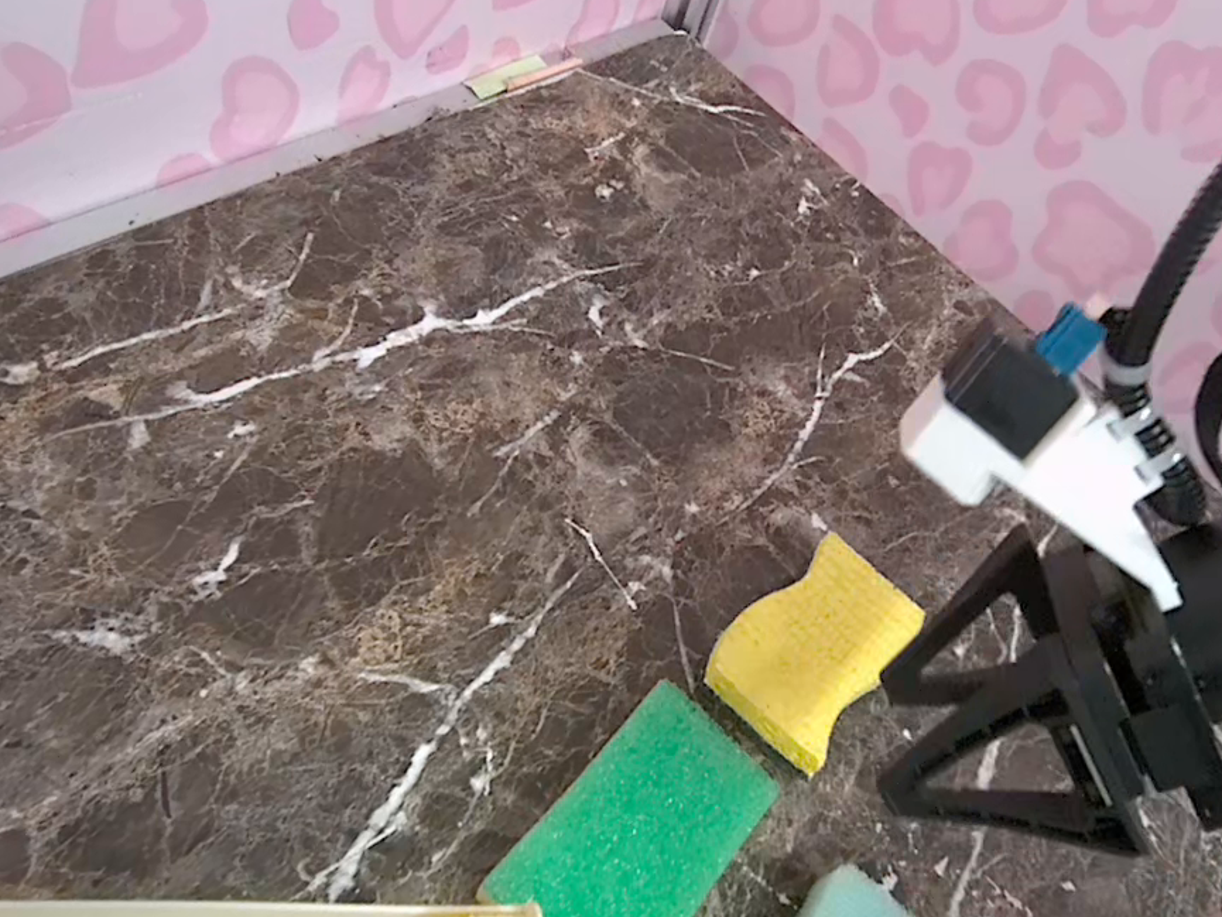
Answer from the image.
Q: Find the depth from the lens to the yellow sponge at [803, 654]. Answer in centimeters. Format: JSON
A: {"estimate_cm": 44.1}
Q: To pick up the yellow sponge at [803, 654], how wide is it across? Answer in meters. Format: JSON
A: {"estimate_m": 0.063}
